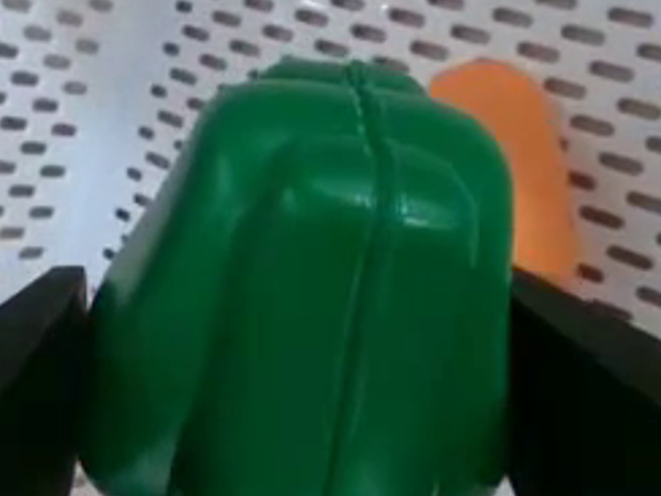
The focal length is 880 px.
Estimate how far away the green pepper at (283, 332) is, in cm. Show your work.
Physical size ≈ 4.2 cm
Edges: (90, 324), (507, 342)
Apparent size = sqrt((507 - 90)^2 + (342 - 324)^2) = 417 px
Depth = focal length * physical size / apparent size = 880 * 4.2 / 417 = 8.9 cm
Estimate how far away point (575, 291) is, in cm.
17.4
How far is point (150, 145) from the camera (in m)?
0.222
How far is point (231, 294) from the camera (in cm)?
8.3
